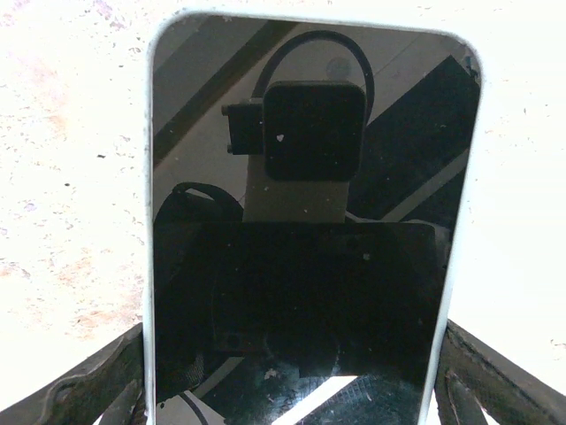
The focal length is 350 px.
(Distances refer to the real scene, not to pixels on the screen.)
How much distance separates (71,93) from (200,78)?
0.03 meters

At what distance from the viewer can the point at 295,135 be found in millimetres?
79

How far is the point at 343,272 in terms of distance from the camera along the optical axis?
0.08 meters

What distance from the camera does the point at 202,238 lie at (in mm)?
84

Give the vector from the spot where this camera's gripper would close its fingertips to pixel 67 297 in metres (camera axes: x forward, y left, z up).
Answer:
(0.000, 0.063, 0.011)

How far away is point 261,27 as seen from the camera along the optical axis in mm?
75

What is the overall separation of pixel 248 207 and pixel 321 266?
23 millimetres

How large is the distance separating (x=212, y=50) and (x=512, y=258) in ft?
0.30

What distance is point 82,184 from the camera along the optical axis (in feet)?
0.29

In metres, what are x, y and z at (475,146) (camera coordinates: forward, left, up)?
(0.083, -0.045, 0.016)

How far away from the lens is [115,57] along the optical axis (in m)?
0.08

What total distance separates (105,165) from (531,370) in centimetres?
12.8

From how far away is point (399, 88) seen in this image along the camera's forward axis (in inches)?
3.04

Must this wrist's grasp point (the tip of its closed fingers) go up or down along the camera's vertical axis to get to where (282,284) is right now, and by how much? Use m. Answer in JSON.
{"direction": "up", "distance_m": 0.017}

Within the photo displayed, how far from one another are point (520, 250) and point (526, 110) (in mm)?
35

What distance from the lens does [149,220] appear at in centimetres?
8.9

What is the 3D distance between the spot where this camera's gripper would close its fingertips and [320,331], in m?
0.01

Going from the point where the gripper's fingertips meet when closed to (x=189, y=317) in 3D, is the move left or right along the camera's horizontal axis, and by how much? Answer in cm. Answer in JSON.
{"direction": "left", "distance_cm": 2.6}

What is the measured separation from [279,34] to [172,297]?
0.07 metres

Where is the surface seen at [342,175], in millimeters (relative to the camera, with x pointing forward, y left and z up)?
(80, -13, 9)

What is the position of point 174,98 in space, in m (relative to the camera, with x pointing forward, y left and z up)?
(0.081, 0.026, 0.027)

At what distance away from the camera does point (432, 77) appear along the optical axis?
7.7 cm
